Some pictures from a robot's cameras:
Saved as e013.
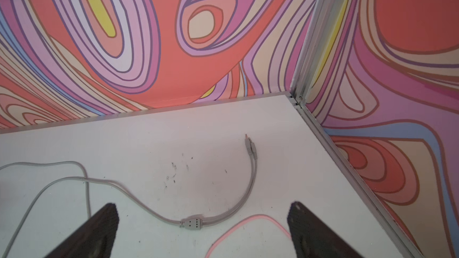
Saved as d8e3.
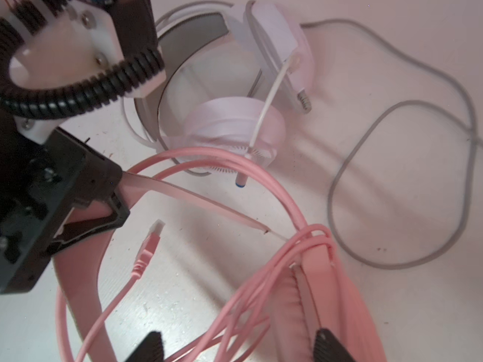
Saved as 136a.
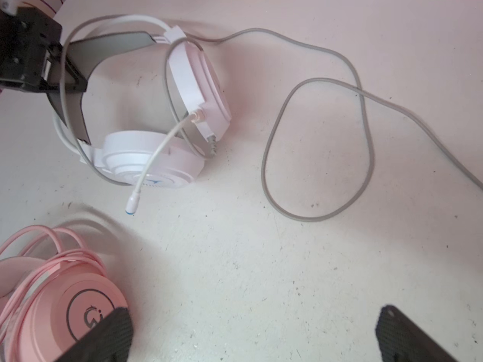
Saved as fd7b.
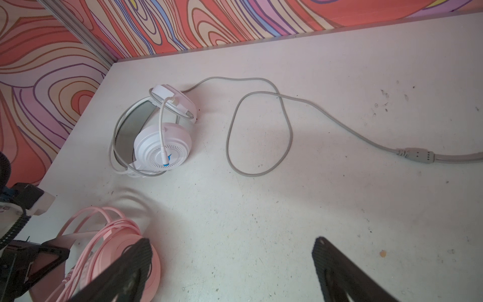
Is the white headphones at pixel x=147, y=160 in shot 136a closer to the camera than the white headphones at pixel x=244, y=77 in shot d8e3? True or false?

true

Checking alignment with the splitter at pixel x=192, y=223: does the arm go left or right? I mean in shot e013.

left

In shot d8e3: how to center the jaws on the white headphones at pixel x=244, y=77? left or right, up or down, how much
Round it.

right: 1 cm / up: 8 cm

